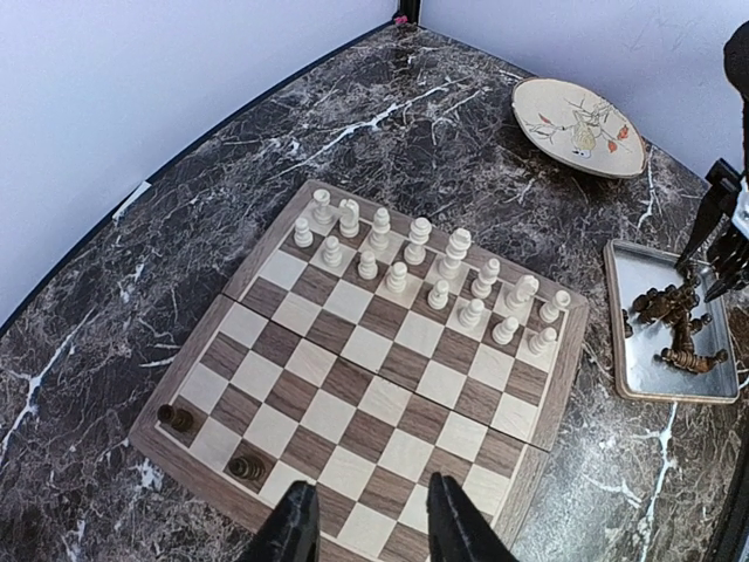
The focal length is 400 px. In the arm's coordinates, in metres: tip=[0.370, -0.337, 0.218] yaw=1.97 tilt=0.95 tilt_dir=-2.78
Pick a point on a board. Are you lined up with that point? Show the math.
Board: pixel (321, 374)
Spot straight below the gripper: (362, 496)
Gap right in the image ≈ -0.030 m
Gap up in the image ≈ 0.089 m
Image right, in the arm's axes = (cos(yaw), sin(yaw)) = (cos(1.97), sin(1.97)) = (-0.389, 0.921)
Image up, in the arm's axes = (-sin(yaw), cos(yaw)) = (-0.921, -0.389)
Move = gap right * image right + gap up * image up = -0.030 * (-0.389, 0.921) + 0.089 * (-0.921, -0.389) = (-0.070, -0.062) m
Target = tip + move = (0.370, -0.337) + (-0.070, -0.062) = (0.300, -0.399) m
Distance to move = sqrt((-0.070)^2 + (-0.062)^2) = 0.094 m
Lined up (within 0.02 m)? 0.094 >= 0.02, so no
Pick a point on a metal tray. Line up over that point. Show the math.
Metal tray: pixel (638, 268)
Spot straight below the gripper: (362, 496)
Gap right in the image ≈ 0.300 m
Gap up in the image ≈ 0.195 m
Image right, in the arm's axes = (cos(yaw), sin(yaw)) = (cos(1.97), sin(1.97)) = (-0.389, 0.921)
Image up, in the arm's axes = (-sin(yaw), cos(yaw)) = (-0.921, -0.389)
Move = gap right * image right + gap up * image up = 0.300 * (-0.389, 0.921) + 0.195 * (-0.921, -0.389) = (-0.296, 0.200) m
Target = tip + move = (0.370, -0.337) + (-0.296, 0.200) = (0.074, -0.137) m
Distance to move = sqrt((-0.296)^2 + 0.200^2) = 0.357 m
Lined up already (within 0.02 m)? 0.357 >= 0.02, so no
